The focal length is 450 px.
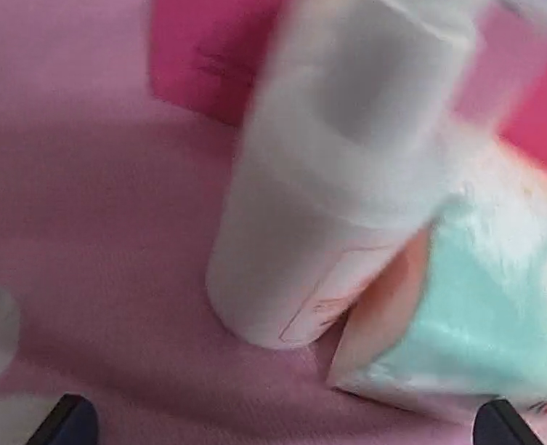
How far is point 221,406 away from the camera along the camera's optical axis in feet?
0.379

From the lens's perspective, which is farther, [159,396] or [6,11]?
[6,11]

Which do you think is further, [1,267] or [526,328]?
[1,267]

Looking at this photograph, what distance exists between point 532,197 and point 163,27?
135 millimetres

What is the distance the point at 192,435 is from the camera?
0.357ft

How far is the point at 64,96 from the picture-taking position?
0.168 meters

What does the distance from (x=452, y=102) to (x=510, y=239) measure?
0.053 m

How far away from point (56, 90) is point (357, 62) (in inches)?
5.76

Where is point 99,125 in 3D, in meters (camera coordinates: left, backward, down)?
(0.068, -0.163, -0.039)

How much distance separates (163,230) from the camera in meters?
0.144

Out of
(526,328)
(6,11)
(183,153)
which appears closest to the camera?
(526,328)

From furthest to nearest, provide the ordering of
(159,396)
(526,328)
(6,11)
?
(6,11) > (159,396) > (526,328)

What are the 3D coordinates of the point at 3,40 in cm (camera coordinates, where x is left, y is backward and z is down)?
(13.4, -18.2, -9.6)

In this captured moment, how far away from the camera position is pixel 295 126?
0.086 meters

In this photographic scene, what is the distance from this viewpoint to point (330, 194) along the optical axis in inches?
3.28

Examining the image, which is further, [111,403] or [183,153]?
[183,153]

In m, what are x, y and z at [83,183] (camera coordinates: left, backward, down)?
(0.066, -0.146, -0.015)

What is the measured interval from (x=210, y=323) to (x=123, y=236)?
0.132ft

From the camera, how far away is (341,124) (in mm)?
80

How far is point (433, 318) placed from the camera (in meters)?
0.090

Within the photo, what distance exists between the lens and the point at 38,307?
0.117 metres

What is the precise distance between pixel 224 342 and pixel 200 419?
2.5 cm
